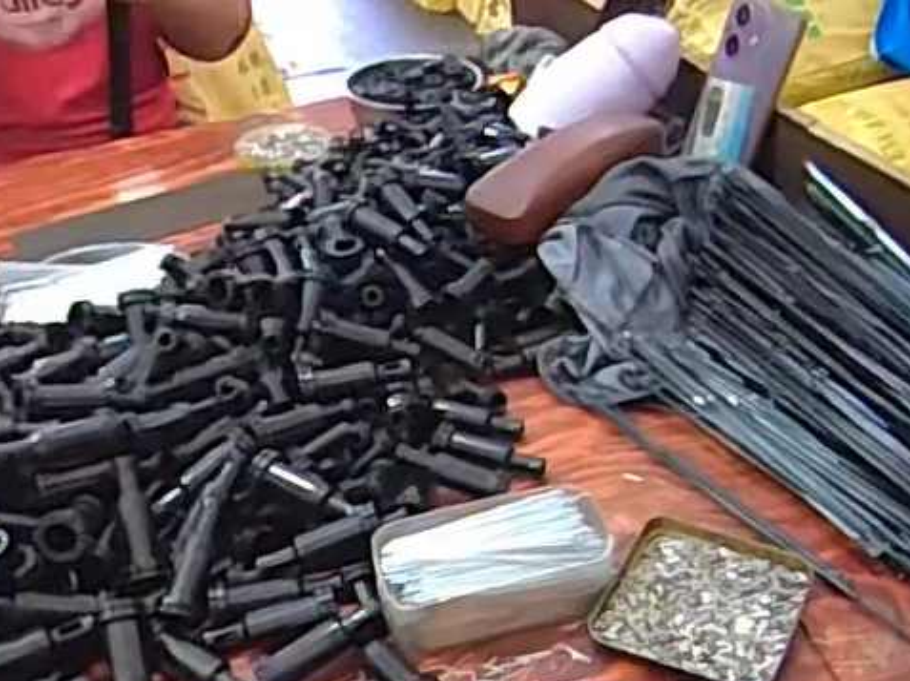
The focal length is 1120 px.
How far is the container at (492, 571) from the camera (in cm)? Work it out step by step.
Endpoints: (377, 594), (614, 539)
Real span ≈ 12.6 cm
Apparent span = √((614 − 377)² + (594 − 539)²) = 243 px
Depth = focal length × real span ÷ apparent span = 1120 × 12.6 ÷ 243 = 58.1 cm
